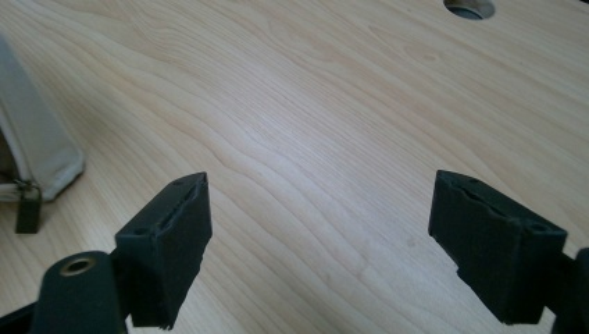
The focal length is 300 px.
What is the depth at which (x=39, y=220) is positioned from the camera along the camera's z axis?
178mm

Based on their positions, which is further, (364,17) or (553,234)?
(364,17)

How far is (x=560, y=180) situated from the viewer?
0.195 metres

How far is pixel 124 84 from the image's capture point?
0.234 metres

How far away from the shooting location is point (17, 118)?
14.6 centimetres

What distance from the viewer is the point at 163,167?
197 millimetres

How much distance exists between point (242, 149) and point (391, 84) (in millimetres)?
128

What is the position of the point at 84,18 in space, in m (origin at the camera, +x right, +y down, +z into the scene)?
(-0.194, -0.137, 0.277)

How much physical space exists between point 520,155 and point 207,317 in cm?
22.2

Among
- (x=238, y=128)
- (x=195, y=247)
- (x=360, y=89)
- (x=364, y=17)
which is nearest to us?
(x=195, y=247)

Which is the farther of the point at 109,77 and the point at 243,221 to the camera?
the point at 109,77

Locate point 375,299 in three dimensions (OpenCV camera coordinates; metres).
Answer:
(0.043, 0.070, 0.158)

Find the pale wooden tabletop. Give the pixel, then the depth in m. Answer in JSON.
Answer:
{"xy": [313, 105], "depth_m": 0.226}

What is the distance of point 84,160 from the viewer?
0.641ft

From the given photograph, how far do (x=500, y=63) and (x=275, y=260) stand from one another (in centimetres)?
24.6

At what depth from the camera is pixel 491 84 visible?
0.239 meters

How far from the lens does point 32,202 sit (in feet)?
0.552

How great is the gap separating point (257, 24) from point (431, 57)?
0.155m
